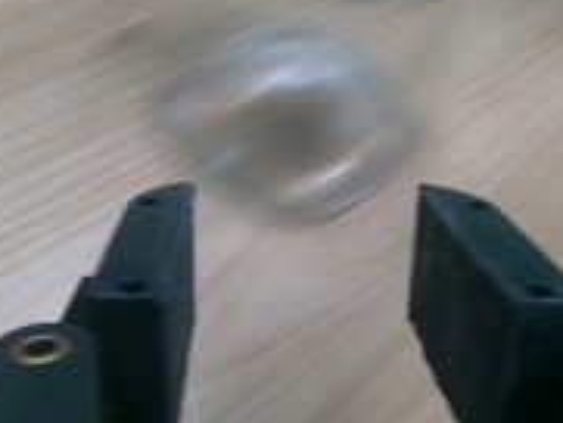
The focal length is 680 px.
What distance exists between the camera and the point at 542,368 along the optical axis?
0.076m

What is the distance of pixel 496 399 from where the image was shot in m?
0.079

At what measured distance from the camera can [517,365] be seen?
0.249ft

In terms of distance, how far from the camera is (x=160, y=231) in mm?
90

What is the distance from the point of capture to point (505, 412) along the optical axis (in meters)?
0.078

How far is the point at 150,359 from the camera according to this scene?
3.02 inches
